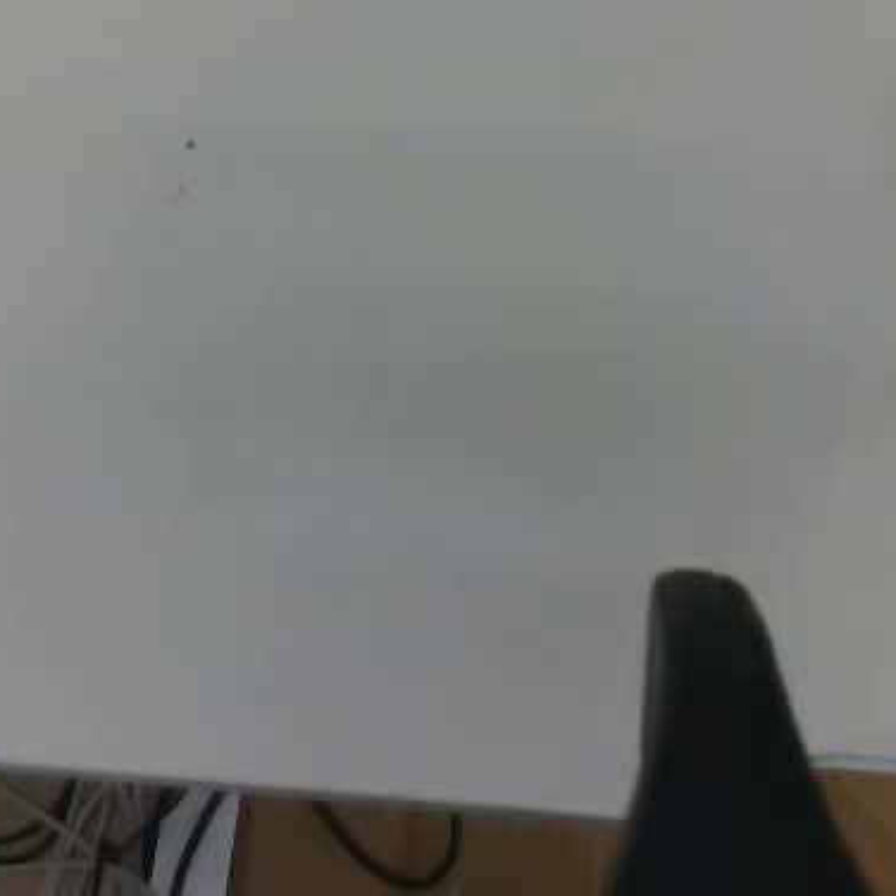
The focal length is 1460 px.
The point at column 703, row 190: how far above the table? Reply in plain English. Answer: Its height is 0 mm.
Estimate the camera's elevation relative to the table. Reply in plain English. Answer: The camera is at 486 mm.
